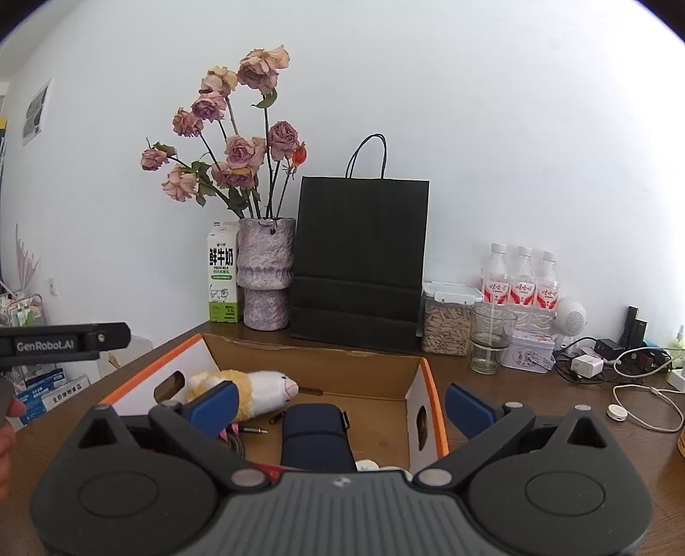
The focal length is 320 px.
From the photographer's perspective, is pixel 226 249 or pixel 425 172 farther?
pixel 226 249

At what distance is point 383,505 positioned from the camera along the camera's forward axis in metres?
0.048

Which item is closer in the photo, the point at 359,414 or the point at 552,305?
the point at 359,414

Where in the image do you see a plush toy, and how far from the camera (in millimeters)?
[253,391], 335 millimeters

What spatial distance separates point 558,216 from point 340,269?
0.496 meters

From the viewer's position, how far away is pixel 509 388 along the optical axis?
467 mm

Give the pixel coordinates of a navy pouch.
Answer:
(317, 436)

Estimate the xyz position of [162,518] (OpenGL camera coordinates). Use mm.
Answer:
(-31, -36, -39)

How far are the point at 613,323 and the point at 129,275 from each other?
142.5 centimetres

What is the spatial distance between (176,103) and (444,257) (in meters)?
0.866

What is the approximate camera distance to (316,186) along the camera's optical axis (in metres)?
0.583

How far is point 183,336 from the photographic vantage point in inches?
23.98

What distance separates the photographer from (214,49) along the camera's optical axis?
2.059 ft

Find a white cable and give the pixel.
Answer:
(642, 402)

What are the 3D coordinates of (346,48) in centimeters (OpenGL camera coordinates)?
(0.8, 61.7, -56.7)

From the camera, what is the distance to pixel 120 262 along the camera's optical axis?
2.906ft

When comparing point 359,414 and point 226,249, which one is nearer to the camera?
point 359,414

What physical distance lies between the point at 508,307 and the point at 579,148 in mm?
421

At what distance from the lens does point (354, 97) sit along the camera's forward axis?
0.601 m

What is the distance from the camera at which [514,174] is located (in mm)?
566
